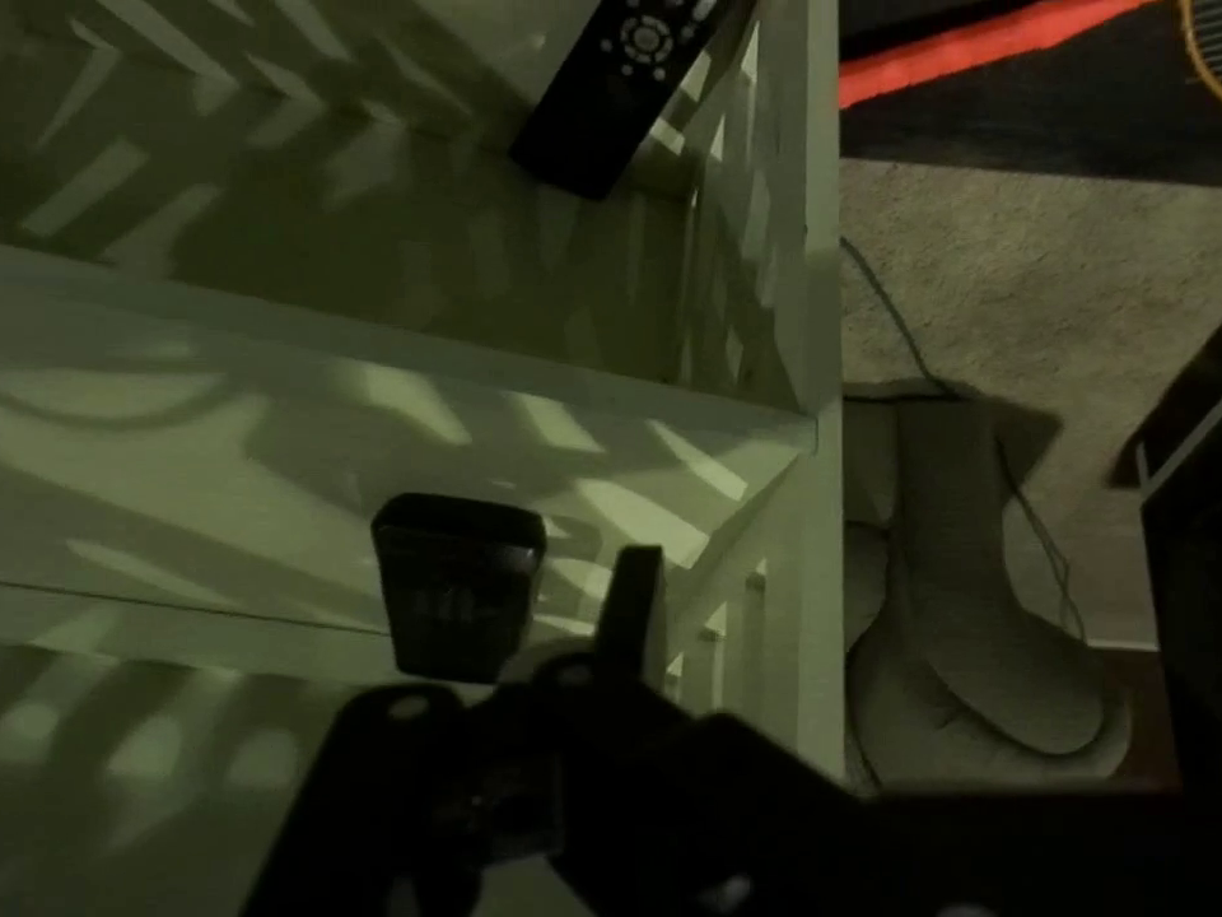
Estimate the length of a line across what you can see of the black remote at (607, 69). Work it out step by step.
Real size: about 5.5 cm
Opposite edges: (574, 47), (664, 107)
Size in the image = sqrt((664 - 574)^2 + (107 - 47)^2) = 108 px
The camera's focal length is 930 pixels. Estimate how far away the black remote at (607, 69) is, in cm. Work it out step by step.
Depth = focal length * real size / size in the image = 930 * 5.5 / 108 = 47.4 cm
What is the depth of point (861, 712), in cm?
149.5
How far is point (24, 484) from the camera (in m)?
0.299
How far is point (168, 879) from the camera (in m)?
0.359
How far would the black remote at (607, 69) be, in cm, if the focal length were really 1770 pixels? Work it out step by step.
Depth = focal length * real size / size in the image = 1770 * 5.5 / 108 = 90.1 cm
